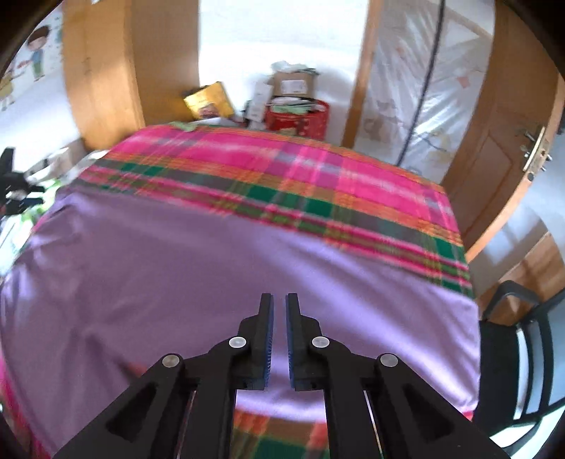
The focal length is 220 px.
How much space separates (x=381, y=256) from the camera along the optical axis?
0.769 ft

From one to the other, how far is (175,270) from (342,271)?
0.546 ft

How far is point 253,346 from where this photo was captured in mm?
78

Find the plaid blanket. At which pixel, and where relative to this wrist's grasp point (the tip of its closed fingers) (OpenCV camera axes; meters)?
(283, 170), offset (0.000, -0.149, 0.196)

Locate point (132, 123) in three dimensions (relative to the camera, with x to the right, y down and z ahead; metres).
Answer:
(-0.757, -0.601, 0.784)

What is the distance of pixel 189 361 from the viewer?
0.068 m

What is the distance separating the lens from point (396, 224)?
271 mm

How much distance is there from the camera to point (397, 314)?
18.3cm

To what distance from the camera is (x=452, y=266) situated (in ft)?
0.753

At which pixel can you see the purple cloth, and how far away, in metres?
[212,268], 0.202 metres

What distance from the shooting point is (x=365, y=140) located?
1336 mm

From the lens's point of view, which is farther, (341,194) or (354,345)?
(341,194)

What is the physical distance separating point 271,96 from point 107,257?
1.092m

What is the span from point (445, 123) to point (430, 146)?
0.225 meters

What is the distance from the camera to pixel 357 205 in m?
0.287

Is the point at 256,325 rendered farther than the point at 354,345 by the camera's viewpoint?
No

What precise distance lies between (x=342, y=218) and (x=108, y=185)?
0.397 m

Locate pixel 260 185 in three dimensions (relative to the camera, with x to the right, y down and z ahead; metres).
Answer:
(-0.031, -0.079, 0.298)

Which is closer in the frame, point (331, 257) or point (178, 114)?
point (331, 257)
